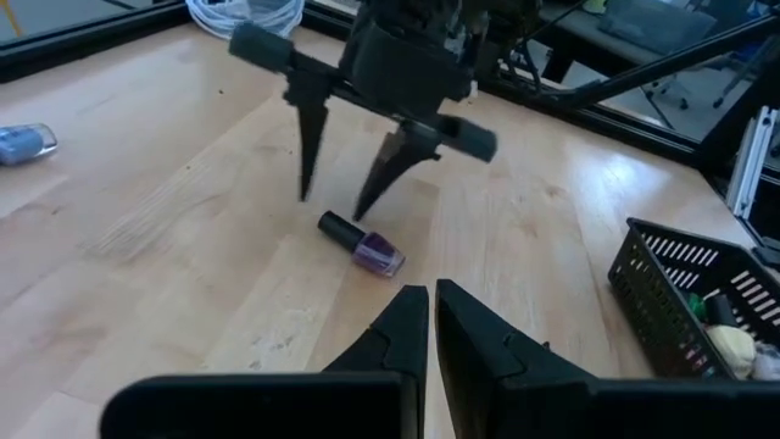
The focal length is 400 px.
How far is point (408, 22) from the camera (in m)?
0.221
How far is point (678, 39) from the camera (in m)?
0.803
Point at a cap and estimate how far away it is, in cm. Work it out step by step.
Location: (336, 226)
Edges: (320, 217), (359, 243)
Apparent span = sqrt((359 - 320)^2 + (243 - 217)^2) = 47 px
Actual span ≈ 3.3 cm
Distance = focal length * actual span / apparent span = 400 * 3.3 / 47 = 28.1 cm
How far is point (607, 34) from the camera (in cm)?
83.7
